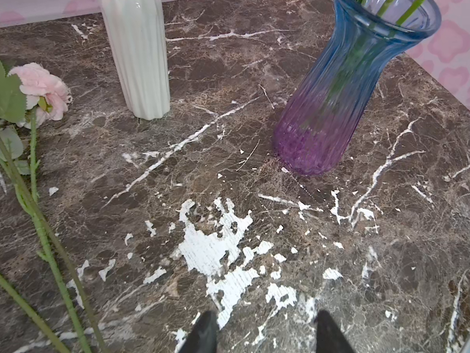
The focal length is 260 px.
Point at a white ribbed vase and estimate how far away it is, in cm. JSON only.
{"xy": [135, 33], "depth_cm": 27.1}
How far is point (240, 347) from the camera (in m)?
0.269
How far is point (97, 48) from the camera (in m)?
0.420
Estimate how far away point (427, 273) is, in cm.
36.0
